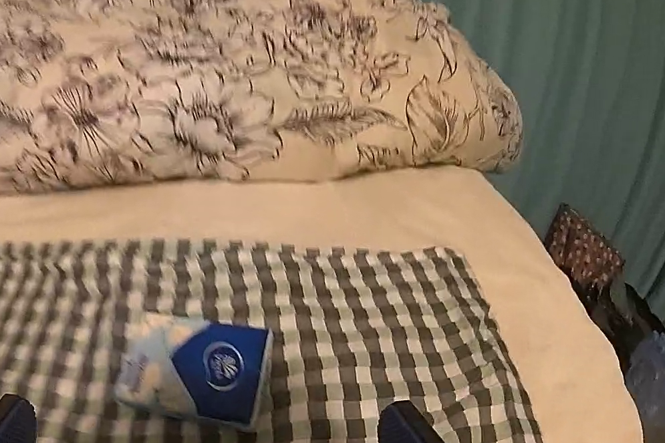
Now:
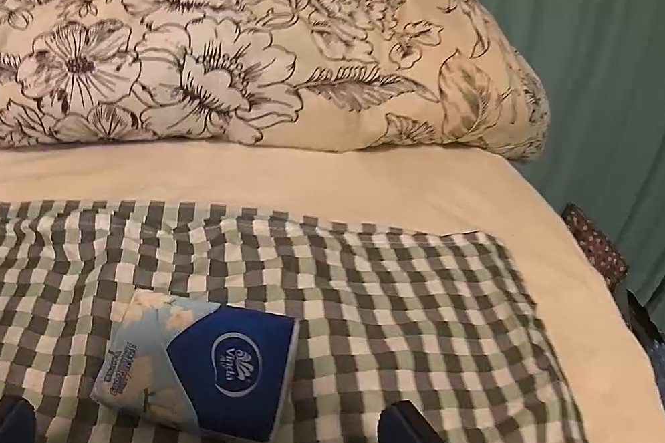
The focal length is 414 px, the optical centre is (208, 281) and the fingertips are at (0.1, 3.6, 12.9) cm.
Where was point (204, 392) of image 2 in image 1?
[200, 388]
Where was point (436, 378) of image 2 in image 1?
[391, 372]
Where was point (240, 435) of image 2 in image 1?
[228, 420]
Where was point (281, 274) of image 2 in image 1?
[261, 296]
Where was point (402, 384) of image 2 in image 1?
[359, 378]
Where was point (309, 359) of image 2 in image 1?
[283, 361]
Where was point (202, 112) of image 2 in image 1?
[194, 156]
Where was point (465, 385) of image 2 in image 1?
[417, 377]
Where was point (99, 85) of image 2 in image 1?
[104, 137]
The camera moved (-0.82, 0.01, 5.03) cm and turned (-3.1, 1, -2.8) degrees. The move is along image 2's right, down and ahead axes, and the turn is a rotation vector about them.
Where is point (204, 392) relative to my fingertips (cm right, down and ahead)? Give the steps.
Match in image 1: (200, 388)
Lens distortion: small
Corrected for the turn = (200, 388) rotated by (3.1, -1, 2.8) degrees = (188, 364)
Parallax in y = 364 − 392 = -28 px
Pixels from centre = 364 − 281 = 83 px
Depth = (focal length × move down − pixels from centre × move ahead) ÷ parallax = (414 × 0.01 − 83 × 5.03) ÷ (-28) = (4.14 − 417.49) ÷ (-28) = -413.35 ÷ (-28) = 14.8 cm
Right of the camera = (x − centre x) × depth ÷ focal length = (204 − 208) × 14.8 ÷ 414 = -0.1 cm
Down from the camera = (y − centre y) × depth ÷ focal length = (392 − 281) × 14.8 ÷ 414 = 4.0 cm
From the fingertips = (right, down, depth) − fingertips = (-0.1, 4.0, 14.8) − (0.1, 3.6, 12.9) = (-0.2, 0.4, 1.9) cm
Between the fingers? no
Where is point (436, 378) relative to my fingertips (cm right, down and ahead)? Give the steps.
Match in image 1: (391, 372)
Lens distortion: too large to triangulate
Depth by eye ≈ 16.3 cm
Right of the camera ≈ 10.3 cm
Down from the camera ≈ 4.4 cm
From the fingertips = (right, down, depth) − fingertips = (10.3, 4.4, 16.3) − (0.1, 3.6, 12.9) = (10.2, 0.8, 3.4) cm
Between the fingers? no
